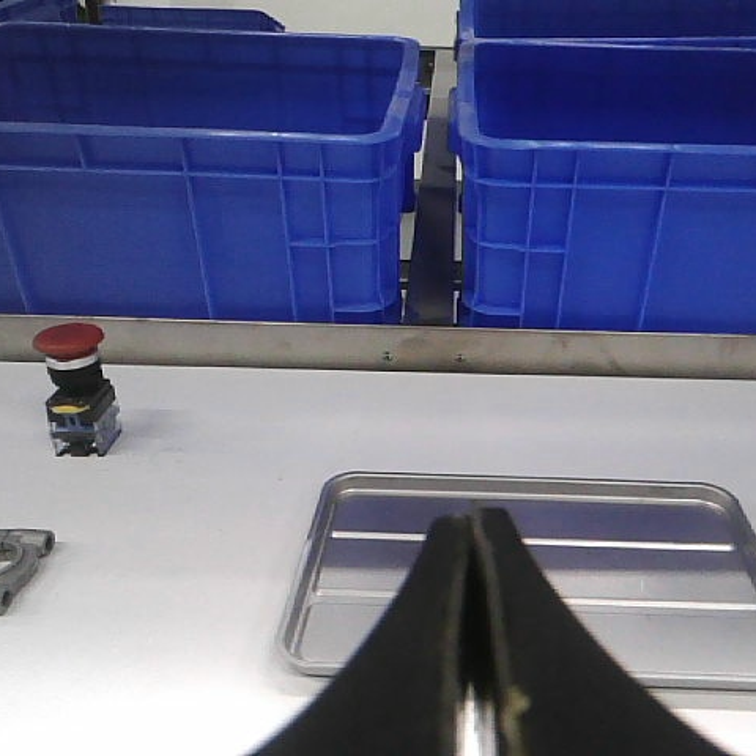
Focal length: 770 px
1. Does the end effector need a leftward or rightward shift to align with the tray at (659, 566)?
Right.
2. Looking at this frame, how far are the fingertips from the red button at (74, 339)?
Approximately 41.4 cm.
3. Tell me whether the jaws would still fall short of the tray at (659, 566) once pushed 47 cm along their axis. Return a boolean.
False
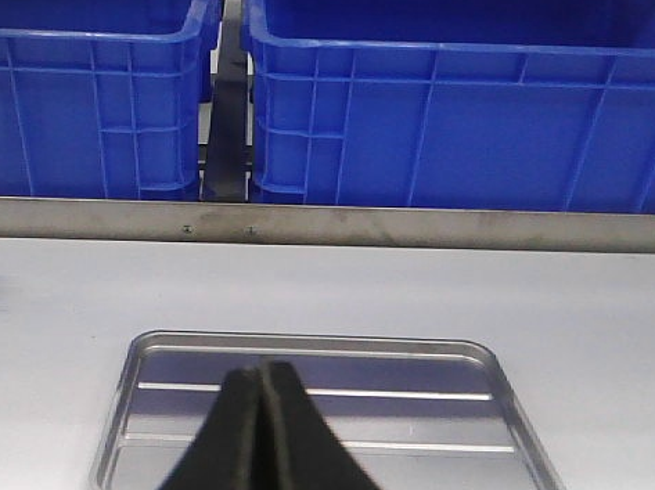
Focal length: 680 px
4. Does the end effector need a leftward or rightward shift to align with the tray at (425, 413)?
Right.
5. Tell me whether the jaws would still fall short of the tray at (425, 413) once pushed 40 cm along their axis. Return a boolean.
False
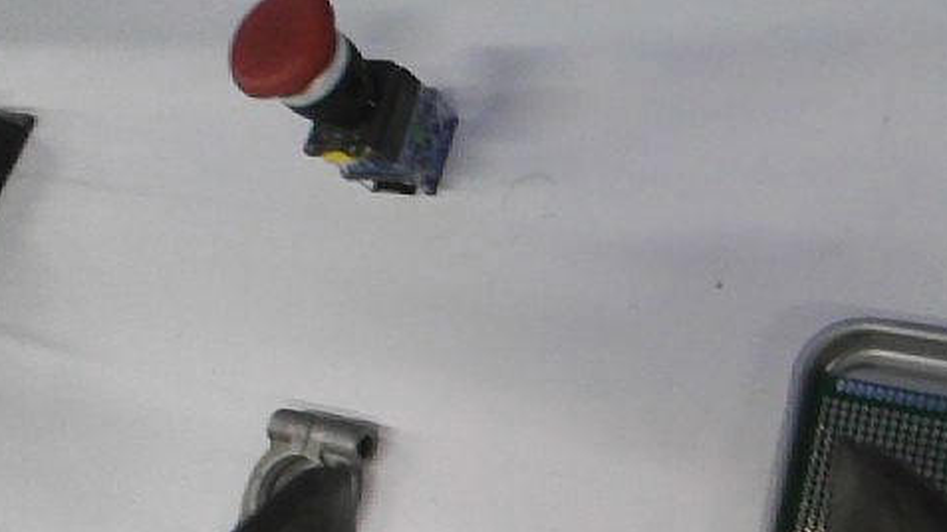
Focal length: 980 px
6. Does the end effector need a leftward or rightward shift to align with the red button at (284, 40)?
Left.
7. Tell me whether the jaws would still fall short of the red button at (284, 40) once pushed 28 cm along their axis. Return a boolean.
False
